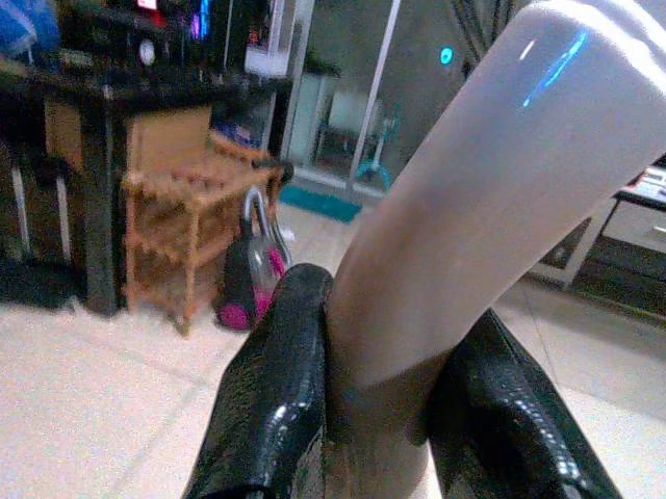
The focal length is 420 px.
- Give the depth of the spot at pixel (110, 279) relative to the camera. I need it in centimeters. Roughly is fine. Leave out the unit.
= 115
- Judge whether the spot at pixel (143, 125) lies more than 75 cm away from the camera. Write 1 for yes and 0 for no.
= 1
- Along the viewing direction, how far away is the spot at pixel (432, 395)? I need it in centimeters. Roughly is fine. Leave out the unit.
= 7
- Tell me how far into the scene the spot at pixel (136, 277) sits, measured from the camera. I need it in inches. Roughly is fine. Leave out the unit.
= 49
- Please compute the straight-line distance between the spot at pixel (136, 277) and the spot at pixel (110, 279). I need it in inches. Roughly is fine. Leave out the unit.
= 4
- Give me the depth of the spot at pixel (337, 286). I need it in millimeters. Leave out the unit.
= 67
